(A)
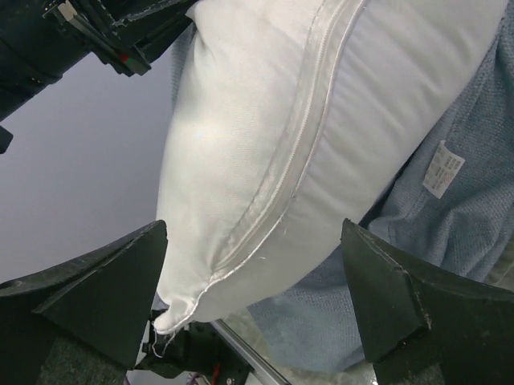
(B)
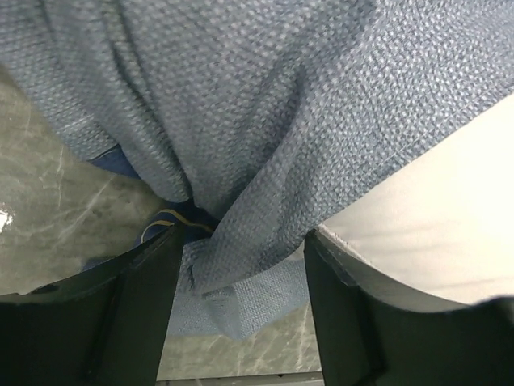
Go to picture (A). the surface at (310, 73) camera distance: 144 millimeters
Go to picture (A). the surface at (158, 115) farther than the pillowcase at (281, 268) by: 562 millimeters
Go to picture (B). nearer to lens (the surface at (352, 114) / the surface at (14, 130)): the surface at (352, 114)
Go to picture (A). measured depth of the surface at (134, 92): 714 millimeters
